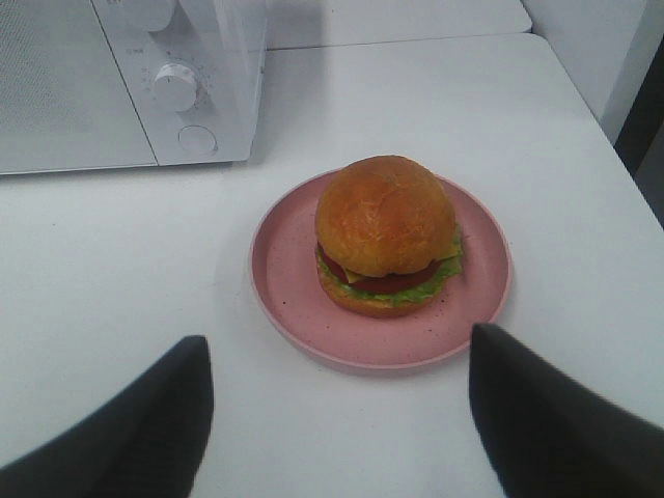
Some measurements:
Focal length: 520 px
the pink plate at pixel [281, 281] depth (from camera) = 40.7 centimeters.
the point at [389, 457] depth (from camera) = 34.0 centimeters.
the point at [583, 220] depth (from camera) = 47.0 centimeters.
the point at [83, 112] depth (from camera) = 46.6 centimeters.
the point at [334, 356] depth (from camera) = 36.4 centimeters.
